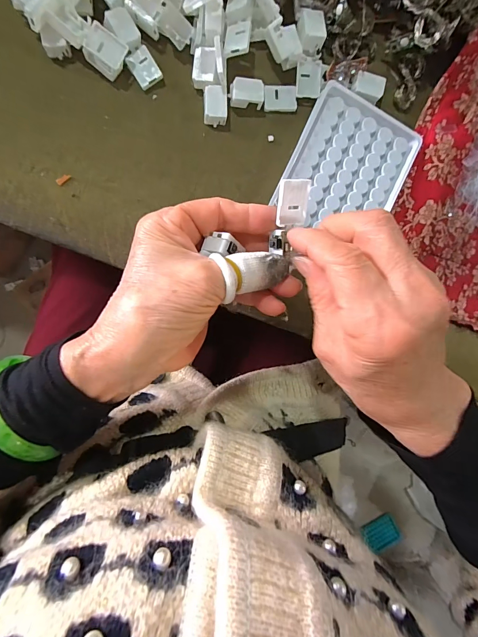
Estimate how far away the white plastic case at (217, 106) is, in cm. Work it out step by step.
Endpoints: (215, 85), (216, 127)
Real size ≈ 3.4 cm
Apparent size = √((216 − 215)² + (127 − 85)²) = 42 px
Focal length ≈ 330 px
Depth = focal length × real size / apparent size = 330 × 3.4 / 42 = 26.7 cm
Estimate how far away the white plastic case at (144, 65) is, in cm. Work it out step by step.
Endpoints: (132, 52), (154, 85)
Real size ≈ 3.1 cm
Apparent size = √((154 − 132)² + (85 − 52)²) = 40 px
Depth = focal length × real size / apparent size = 330 × 3.1 / 40 = 25.6 cm
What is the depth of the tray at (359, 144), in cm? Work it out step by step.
Endpoints: (362, 98), (304, 226)
Real size ≈ 11.6 cm
Apparent size = √((362 − 304)² + (226 − 98)²) = 141 px
Depth = focal length × real size / apparent size = 330 × 11.6 / 141 = 27.1 cm
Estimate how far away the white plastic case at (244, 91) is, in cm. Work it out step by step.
Endpoints: (229, 94), (264, 94)
Real size ≈ 2.8 cm
Apparent size = 264 − 229 = 35 px
Depth = focal length × real size / apparent size = 330 × 2.8 / 35 = 26.4 cm
